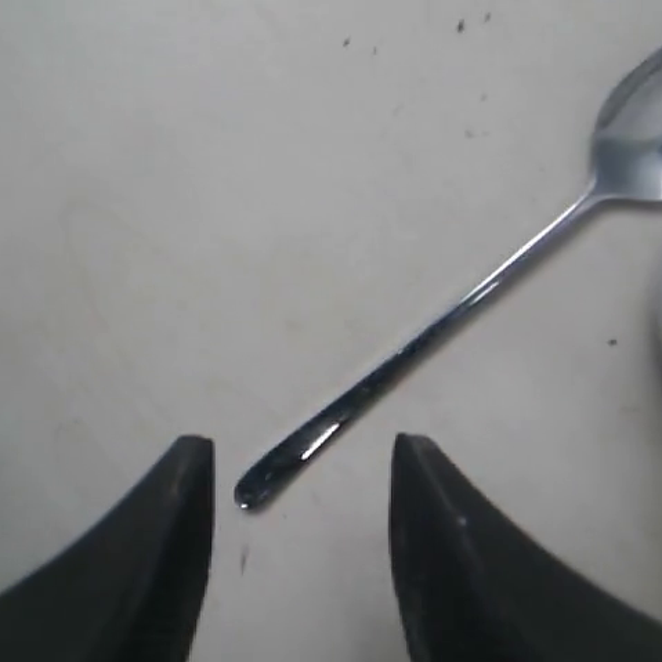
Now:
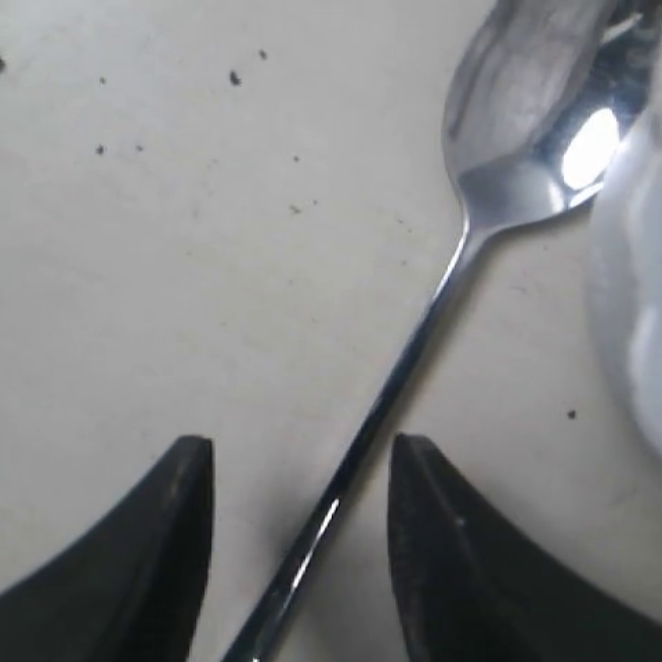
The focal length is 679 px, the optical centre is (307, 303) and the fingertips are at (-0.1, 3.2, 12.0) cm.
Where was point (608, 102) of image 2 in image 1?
out of view
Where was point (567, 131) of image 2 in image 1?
out of view
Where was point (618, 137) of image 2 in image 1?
out of view
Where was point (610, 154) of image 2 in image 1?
out of view
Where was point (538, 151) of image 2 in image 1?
out of view
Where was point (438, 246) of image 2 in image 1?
[562, 195]
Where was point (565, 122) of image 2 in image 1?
out of view
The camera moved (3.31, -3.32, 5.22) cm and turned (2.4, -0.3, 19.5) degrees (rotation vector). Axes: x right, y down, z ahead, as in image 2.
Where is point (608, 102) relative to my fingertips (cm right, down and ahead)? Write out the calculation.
In image 1: out of view, so can't triangulate
Depth by eye ≈ 13.1 cm
Right of the camera = (x − centre x) × depth / focal length = (608 − 307) × 13.1 / 679 = 5.8 cm
Down from the camera = (y − centre y) × depth / focal length = (102 − 303) × 13.1 / 679 = -3.9 cm
Offset = (right, down, depth) − fingertips = (5.8, -3.9, 13.1) − (-0.1, 3.2, 12.0) = (5.9, -7.1, 1.1) cm
Is that point where the fingertips would close? no
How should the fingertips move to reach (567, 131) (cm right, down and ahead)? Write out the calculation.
In image 1: out of view, so can't triangulate
Depth by eye ≈ 13.2 cm
Right of the camera = (x − centre x) × depth / focal length = (567 − 307) × 13.2 / 679 = 5.1 cm
Down from the camera = (y − centre y) × depth / focal length = (131 − 303) × 13.2 / 679 = -3.3 cm
Offset = (right, down, depth) − fingertips = (5.1, -3.3, 13.2) − (-0.1, 3.2, 12.0) = (5.2, -6.5, 1.2) cm
Is that point where the fingertips would close? no
